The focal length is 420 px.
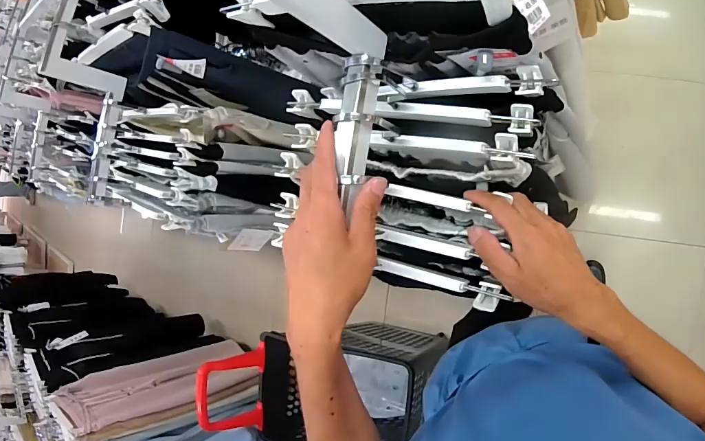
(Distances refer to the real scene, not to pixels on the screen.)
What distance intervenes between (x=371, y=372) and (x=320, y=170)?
123.3 cm

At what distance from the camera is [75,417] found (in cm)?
102.4

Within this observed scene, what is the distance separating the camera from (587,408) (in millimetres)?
292

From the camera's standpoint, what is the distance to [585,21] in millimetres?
554

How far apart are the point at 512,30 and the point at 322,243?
0.777 ft

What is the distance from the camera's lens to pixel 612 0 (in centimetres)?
52.1

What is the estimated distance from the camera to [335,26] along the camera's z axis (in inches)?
12.60

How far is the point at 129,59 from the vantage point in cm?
67.0

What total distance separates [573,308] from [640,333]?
76 millimetres

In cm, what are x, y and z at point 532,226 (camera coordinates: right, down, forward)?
(16.6, 0.6, 36.7)

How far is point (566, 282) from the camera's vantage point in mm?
343

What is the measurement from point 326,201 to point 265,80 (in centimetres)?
49.0

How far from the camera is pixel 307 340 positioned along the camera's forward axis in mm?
319

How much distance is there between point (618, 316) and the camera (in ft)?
1.068

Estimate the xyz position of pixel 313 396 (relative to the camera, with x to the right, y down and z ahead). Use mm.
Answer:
(-37, 153, 345)

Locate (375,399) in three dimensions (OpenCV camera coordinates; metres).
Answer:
(0.066, 0.644, 1.427)
